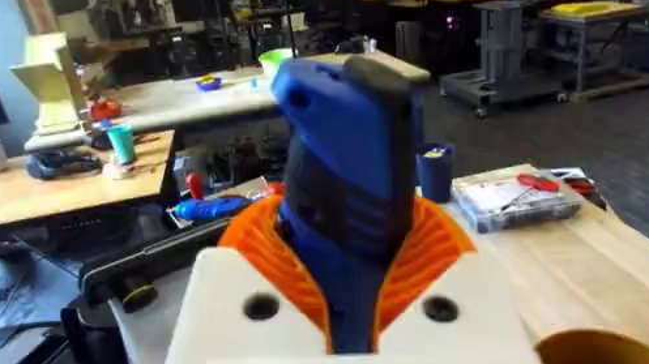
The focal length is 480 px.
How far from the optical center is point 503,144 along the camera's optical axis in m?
3.333

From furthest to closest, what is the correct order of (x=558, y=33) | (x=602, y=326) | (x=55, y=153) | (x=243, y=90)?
1. (x=558, y=33)
2. (x=243, y=90)
3. (x=55, y=153)
4. (x=602, y=326)

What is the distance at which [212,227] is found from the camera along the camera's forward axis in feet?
1.026

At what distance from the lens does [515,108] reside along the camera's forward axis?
3.957m

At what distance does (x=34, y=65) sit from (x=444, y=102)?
330.2 cm

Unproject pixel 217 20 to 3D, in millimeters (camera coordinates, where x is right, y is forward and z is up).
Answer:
(-979, 4380, 1485)

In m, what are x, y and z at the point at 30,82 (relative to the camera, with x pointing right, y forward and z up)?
(-1.273, 2.097, 0.431)

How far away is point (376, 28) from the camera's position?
191.82 inches

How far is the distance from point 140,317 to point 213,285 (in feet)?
0.587

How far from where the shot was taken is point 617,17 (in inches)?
144.14

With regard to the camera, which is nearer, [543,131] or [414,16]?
[543,131]

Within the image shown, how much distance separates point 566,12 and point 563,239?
146.33 inches

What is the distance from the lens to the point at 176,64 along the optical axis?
9.293 ft

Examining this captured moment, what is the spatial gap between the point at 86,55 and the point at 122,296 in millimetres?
4139

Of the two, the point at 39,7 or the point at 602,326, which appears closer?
the point at 602,326

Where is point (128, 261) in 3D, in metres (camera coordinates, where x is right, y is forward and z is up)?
(-0.111, 0.275, -0.045)

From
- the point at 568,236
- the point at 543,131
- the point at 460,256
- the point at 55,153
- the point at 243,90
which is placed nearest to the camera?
the point at 460,256

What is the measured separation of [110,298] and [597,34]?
486.8cm

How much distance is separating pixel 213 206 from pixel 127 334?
0.837 meters

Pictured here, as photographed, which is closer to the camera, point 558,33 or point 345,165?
point 345,165

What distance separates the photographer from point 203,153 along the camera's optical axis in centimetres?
250.4

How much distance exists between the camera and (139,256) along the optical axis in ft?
0.913

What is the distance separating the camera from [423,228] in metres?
0.145
